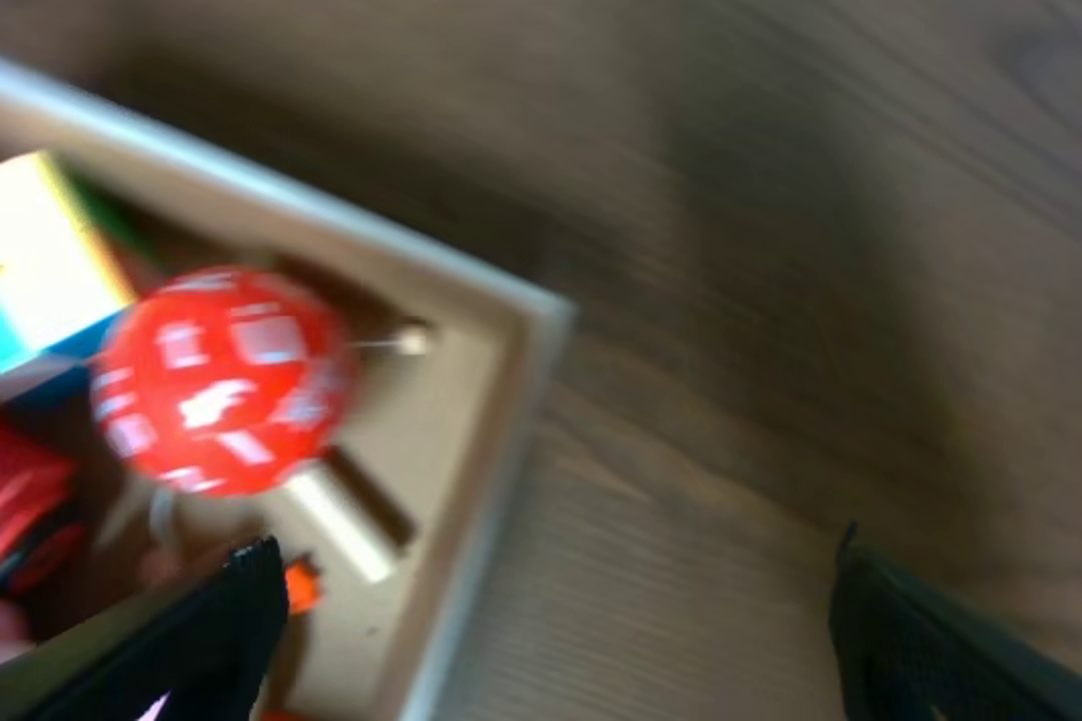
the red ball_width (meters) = 0.058
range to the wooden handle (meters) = 0.228
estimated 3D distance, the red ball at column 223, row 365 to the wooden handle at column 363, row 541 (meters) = 0.098
